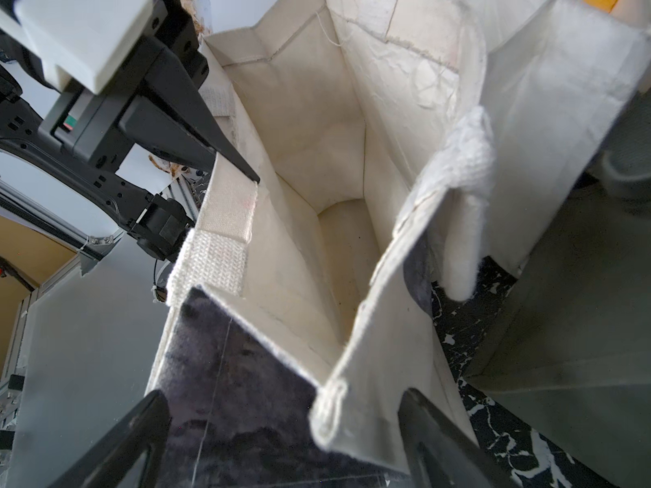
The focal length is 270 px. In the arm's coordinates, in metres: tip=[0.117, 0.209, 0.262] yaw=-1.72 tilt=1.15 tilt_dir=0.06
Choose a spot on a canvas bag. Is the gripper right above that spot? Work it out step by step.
Canvas bag: at (340, 94)
Going straight down, the gripper lands at: (392, 446)
Offset right in the image ≈ 0.033 m (measured parallel to the ground, though from here the point appears left of the landing spot)
Offset up in the image ≈ 0.266 m
Image right, in the arm's axes = (cos(yaw), sin(yaw)) = (cos(-1.72), sin(-1.72)) = (-0.149, -0.989)
Image up, in the arm's axes = (-sin(yaw), cos(yaw)) = (0.989, -0.149)
Move = offset right * image right + offset up * image up = 0.033 * (-0.149, -0.989) + 0.266 * (0.989, -0.149) = (0.258, -0.072) m
Goal = tip + move = (0.117, 0.209) + (0.258, -0.072) = (0.375, 0.137) m
Distance to move = sqrt(0.258^2 + (-0.072)^2) = 0.268 m
Lined up (within 0.02 m)? 0.268 >= 0.02, so no
